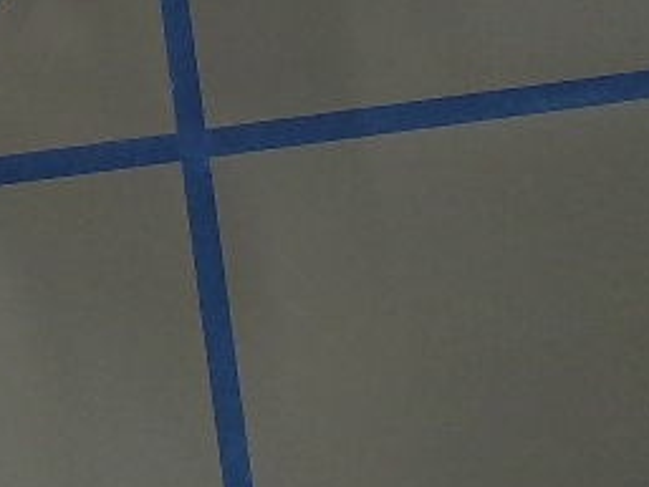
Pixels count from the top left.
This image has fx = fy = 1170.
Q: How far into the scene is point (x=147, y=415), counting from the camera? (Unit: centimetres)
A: 40.9
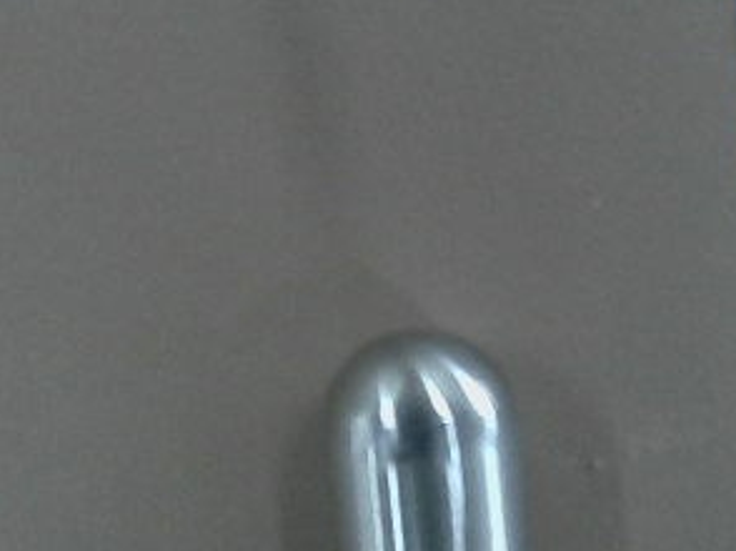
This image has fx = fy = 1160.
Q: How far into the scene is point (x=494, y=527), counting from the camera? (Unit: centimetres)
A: 15.7
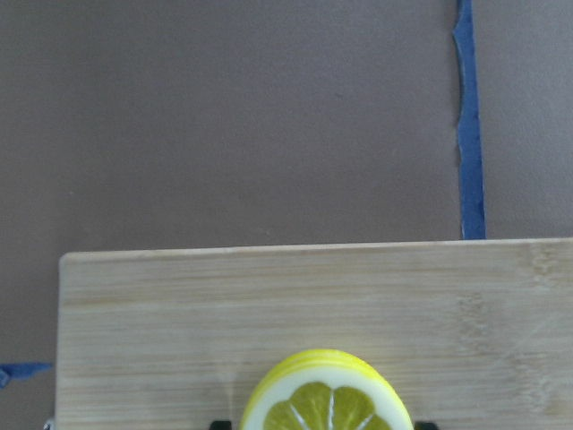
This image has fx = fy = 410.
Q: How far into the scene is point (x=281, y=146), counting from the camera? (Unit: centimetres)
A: 18.0
